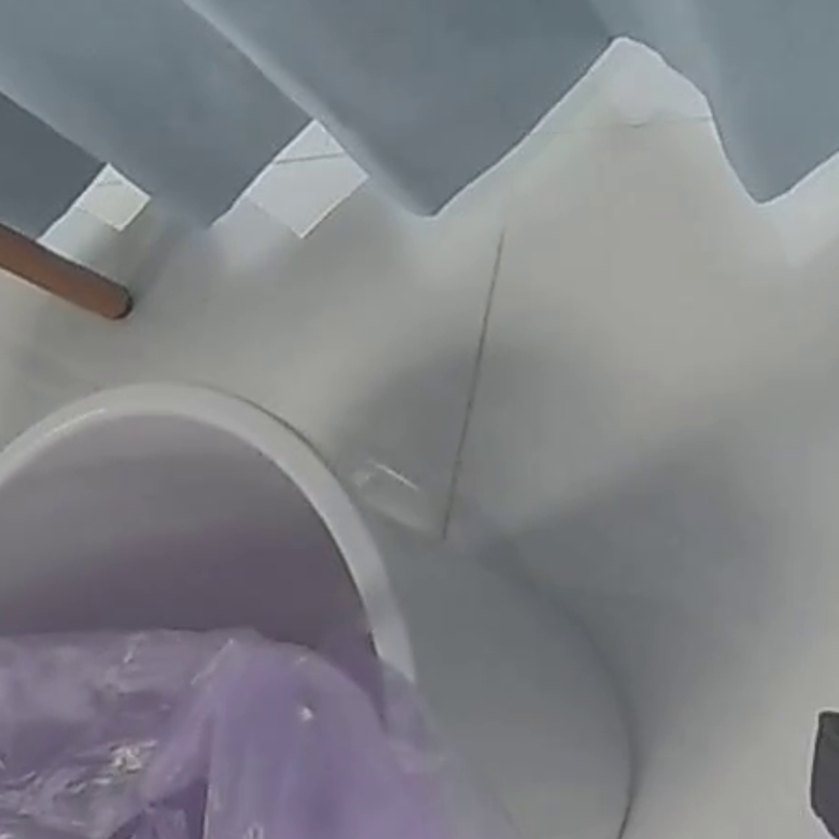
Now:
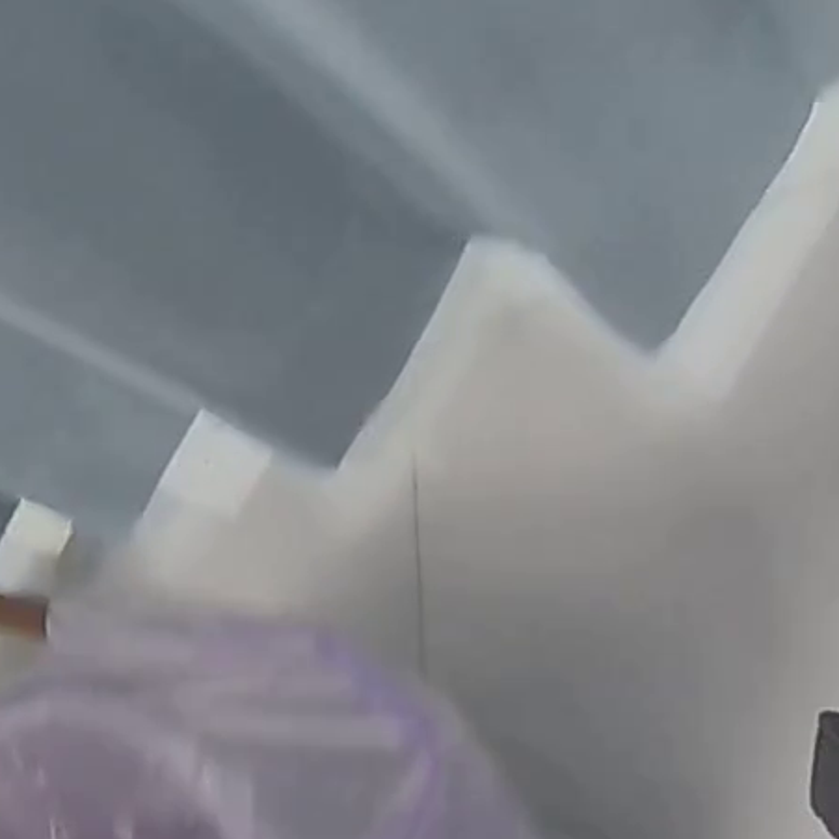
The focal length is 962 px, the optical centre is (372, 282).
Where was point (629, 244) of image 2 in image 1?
[785, 102]
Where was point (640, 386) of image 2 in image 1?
[735, 227]
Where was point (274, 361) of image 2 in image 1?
[414, 107]
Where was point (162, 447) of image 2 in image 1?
[267, 147]
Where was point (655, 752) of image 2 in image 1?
[655, 561]
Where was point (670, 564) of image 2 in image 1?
[717, 400]
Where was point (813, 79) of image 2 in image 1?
out of view
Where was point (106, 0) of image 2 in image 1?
out of view
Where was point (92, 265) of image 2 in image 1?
out of view
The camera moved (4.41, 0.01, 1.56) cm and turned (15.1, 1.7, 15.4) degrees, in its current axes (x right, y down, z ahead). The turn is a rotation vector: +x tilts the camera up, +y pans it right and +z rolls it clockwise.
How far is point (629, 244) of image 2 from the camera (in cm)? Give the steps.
In image 1: (785, 102)
Lens distortion: too large to triangulate
Depth by eye: about 37.7 cm
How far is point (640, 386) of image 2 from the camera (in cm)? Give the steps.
In image 1: (735, 227)
Lens distortion: too large to triangulate
Depth by eye: about 46.4 cm
